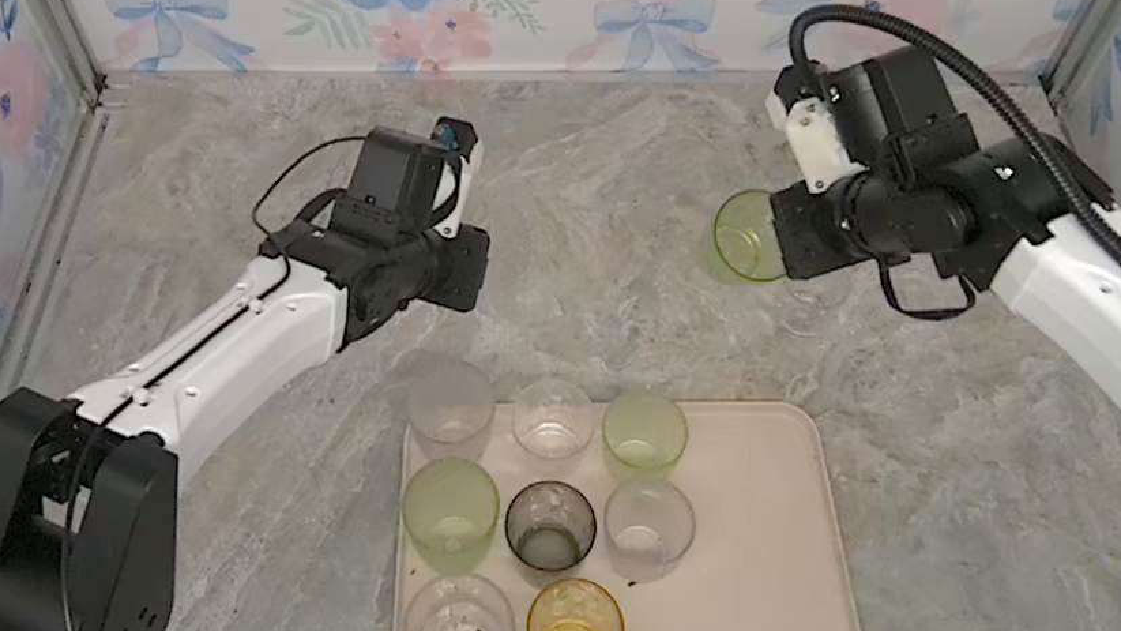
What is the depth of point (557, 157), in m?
1.176
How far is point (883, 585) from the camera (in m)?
0.868
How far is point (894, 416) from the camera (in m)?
0.967
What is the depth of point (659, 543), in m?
0.879
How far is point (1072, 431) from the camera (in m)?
0.959
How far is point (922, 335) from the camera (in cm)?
102.9
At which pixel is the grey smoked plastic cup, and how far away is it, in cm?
(550, 525), 87.8 cm
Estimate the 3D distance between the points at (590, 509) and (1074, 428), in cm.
48.8
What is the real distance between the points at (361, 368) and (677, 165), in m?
0.429
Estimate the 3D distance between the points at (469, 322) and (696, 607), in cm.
34.3
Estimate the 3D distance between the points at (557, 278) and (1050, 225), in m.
0.595
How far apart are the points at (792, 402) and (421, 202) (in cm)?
45.4
